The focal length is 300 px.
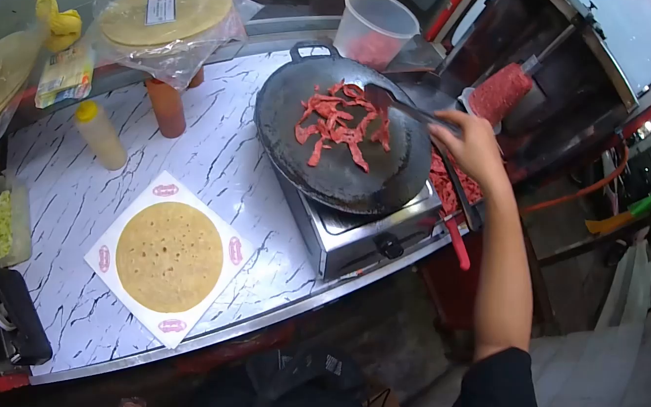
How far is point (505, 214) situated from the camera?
1.170 ft

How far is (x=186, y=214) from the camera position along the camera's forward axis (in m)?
0.531

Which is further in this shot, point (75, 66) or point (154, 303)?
point (154, 303)

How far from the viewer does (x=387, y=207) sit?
1.650 feet

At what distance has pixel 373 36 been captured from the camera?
765 mm

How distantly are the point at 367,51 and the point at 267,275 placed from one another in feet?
2.112

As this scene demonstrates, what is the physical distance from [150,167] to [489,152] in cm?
61.5

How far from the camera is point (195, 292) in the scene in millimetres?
490

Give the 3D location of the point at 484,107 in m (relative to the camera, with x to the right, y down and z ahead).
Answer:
(0.383, -0.225, 0.622)

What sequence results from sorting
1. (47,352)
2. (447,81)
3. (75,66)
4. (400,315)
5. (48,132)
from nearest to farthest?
(75,66), (47,352), (48,132), (447,81), (400,315)

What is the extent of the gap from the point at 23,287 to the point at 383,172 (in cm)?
75.6

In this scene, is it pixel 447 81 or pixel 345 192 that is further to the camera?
pixel 447 81

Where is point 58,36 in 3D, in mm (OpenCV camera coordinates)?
(-396, -269, 270)

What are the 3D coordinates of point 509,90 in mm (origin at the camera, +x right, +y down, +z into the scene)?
(417, -247, 547)

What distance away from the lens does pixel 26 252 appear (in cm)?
38.9

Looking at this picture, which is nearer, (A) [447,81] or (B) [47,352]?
(B) [47,352]

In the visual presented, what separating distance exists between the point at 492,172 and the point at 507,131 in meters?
0.495

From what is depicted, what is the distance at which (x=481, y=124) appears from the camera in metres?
0.383

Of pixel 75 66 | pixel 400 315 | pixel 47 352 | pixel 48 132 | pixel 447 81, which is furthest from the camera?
pixel 400 315

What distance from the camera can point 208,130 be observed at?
0.610m

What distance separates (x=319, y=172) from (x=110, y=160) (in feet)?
1.318

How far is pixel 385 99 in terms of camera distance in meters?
0.497

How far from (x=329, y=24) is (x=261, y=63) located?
13.03 inches
